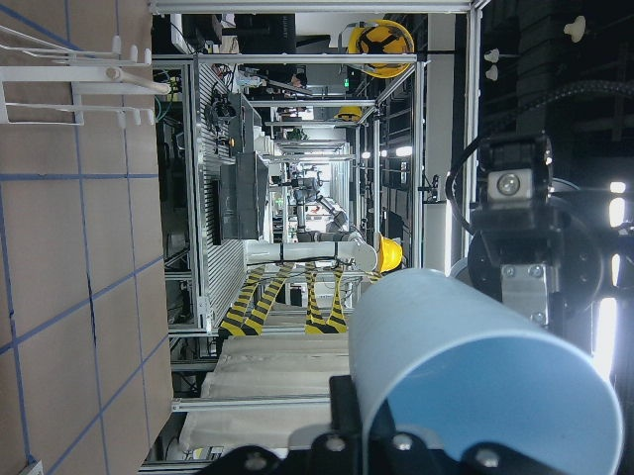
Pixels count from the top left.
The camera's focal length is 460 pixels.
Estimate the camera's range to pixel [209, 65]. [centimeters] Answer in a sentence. Its depth is about 204.4 cm.
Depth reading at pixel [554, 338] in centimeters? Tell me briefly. Roughly 13.0 cm from the viewpoint.
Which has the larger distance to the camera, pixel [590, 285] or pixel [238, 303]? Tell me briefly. Pixel [238, 303], by depth.
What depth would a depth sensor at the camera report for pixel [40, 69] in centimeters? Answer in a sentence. Its depth is about 62.3 cm.
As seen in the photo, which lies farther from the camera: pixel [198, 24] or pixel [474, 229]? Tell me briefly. Pixel [198, 24], by depth.
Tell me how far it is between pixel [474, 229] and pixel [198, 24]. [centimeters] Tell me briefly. Just about 199.8 cm.
